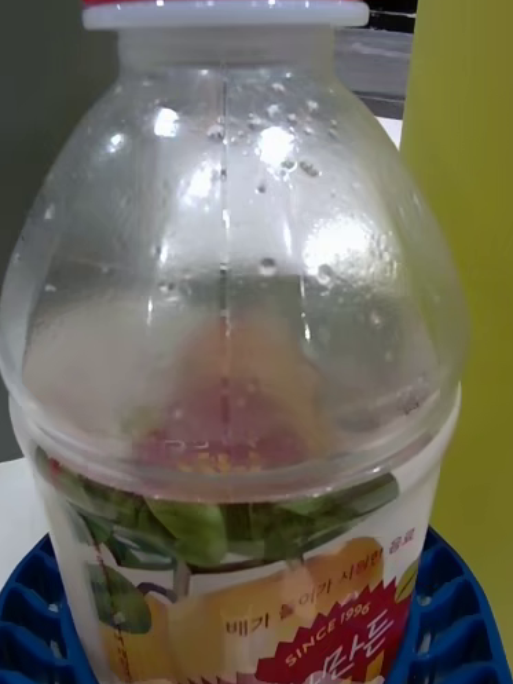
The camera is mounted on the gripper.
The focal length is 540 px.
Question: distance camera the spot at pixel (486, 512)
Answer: 15.5 cm.

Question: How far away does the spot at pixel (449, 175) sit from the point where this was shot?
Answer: 12.7 cm.

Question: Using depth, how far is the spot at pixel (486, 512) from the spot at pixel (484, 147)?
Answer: 9.9 cm.

